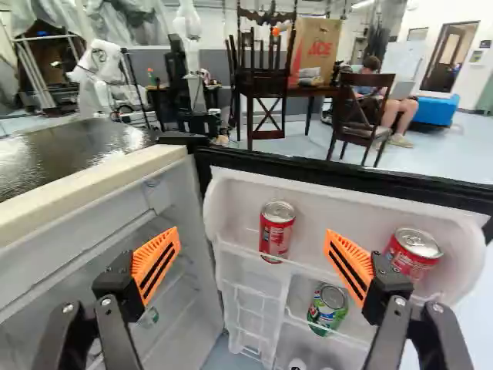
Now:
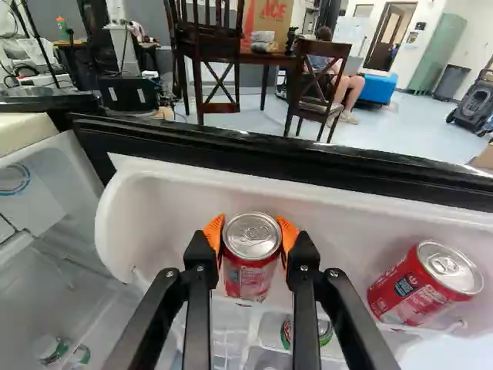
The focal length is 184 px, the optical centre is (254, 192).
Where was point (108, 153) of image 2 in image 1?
[210, 166]
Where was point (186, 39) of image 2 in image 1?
[243, 81]
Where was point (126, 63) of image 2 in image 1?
[197, 103]
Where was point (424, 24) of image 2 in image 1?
[490, 42]
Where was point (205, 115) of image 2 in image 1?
[253, 141]
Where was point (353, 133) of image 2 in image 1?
[406, 156]
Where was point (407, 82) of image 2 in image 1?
[475, 103]
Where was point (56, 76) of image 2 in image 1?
[146, 113]
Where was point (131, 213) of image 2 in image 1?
[219, 198]
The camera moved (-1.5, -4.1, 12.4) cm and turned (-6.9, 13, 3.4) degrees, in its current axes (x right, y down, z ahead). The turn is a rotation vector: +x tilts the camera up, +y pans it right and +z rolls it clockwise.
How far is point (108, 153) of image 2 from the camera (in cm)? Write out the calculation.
Match in image 1: (210, 166)
Lens distortion: small
Corrected for the turn = (210, 166) rotated by (6.9, -13, -3.4) degrees = (158, 144)
Disparity in x = 158 - 108 = 50 px
Pixels from centre = 158 - 254 = -96 px
Depth = (focal length * move right - pixels from centre * move ahead) / disparity = (184 * (-1.5) - (-96) * 12.4) / 50 = (-276 - (-1190.4)) / 50 = 914.4 / 50 = 18.3 cm
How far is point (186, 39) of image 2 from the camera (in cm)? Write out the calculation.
Match in image 1: (243, 81)
Lens distortion: small
Corrected for the turn = (243, 81) rotated by (6.9, -13, -3.4) degrees = (188, 44)
Disparity in y = 44 - 39 = 5 px, too small to triangulate
Depth by eye ~ 153.3 cm
